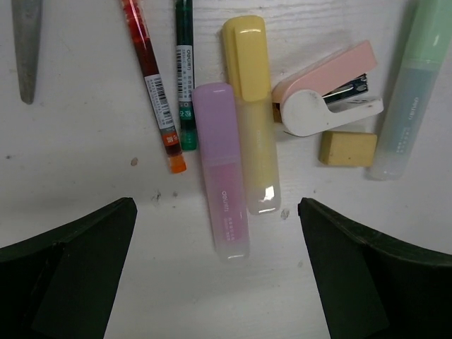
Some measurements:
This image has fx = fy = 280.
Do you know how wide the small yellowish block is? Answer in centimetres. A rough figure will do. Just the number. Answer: 2
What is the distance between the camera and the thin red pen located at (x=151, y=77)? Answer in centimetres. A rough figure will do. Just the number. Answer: 15
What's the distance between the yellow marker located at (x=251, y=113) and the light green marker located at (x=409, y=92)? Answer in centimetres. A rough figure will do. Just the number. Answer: 10
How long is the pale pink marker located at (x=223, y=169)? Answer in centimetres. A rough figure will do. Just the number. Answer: 11
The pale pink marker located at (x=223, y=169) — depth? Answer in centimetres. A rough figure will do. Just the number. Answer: 17
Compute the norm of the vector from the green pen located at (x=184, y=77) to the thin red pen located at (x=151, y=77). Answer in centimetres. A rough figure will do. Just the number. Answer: 2
